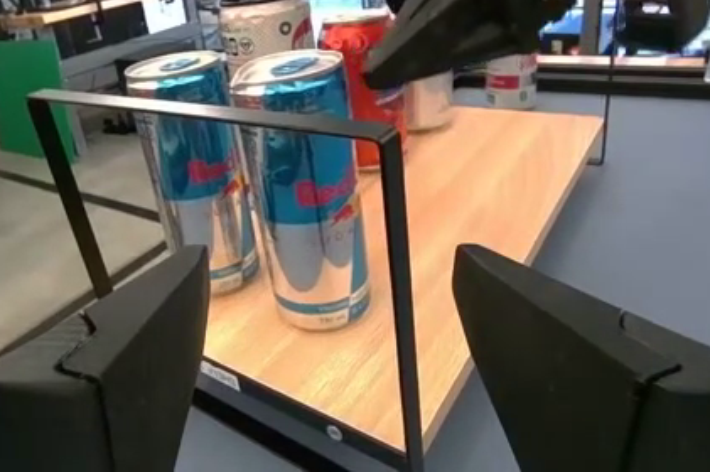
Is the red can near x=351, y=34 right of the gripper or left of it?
right

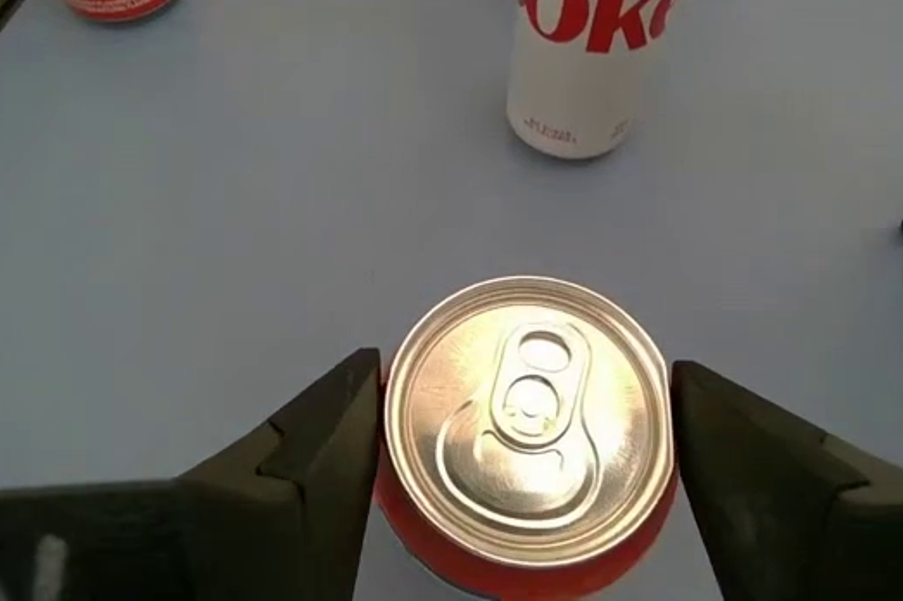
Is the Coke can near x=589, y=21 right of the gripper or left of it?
right

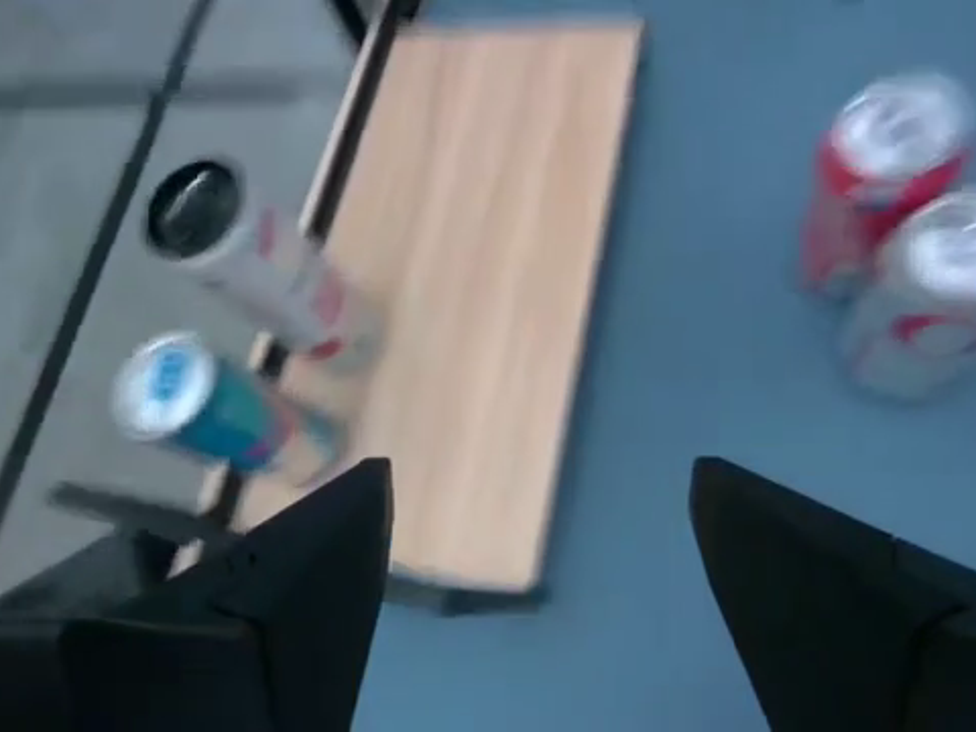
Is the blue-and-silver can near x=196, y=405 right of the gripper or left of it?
left

